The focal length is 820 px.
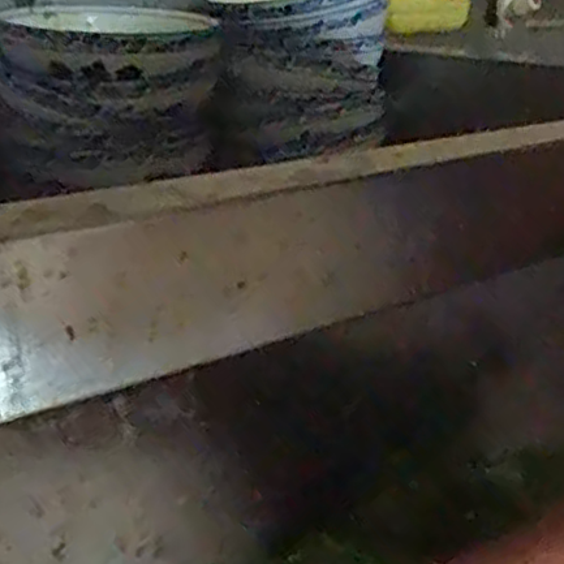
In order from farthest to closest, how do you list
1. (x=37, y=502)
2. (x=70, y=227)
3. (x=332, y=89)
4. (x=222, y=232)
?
(x=332, y=89) > (x=37, y=502) > (x=222, y=232) > (x=70, y=227)

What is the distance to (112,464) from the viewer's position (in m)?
0.341

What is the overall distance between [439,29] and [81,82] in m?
0.600

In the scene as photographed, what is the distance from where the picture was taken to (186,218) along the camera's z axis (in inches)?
9.60

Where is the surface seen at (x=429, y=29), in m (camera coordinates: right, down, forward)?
(0.201, -0.346, 1.095)

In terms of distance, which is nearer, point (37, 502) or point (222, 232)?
point (222, 232)

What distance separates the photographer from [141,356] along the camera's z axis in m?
0.249

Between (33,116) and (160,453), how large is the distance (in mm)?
424

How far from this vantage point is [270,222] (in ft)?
0.850

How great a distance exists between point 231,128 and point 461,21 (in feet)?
1.699

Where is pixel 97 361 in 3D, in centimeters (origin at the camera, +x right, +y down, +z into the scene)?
(-5.2, 2.2, 24.2)

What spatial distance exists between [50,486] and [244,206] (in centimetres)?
14.8

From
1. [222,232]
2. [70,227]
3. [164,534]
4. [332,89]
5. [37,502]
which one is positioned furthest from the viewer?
[332,89]

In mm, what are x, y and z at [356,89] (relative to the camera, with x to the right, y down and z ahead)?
(78, -204, 856)

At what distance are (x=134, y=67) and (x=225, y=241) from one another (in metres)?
0.488

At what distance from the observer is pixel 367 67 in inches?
33.80

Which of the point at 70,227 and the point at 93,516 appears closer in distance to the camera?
the point at 70,227

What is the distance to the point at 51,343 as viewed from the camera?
233mm

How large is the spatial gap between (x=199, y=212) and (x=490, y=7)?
106.8 centimetres

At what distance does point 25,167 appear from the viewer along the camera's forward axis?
698mm

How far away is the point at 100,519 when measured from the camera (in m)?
0.343

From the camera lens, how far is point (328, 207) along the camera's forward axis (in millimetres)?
269

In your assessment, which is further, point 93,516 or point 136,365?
point 93,516
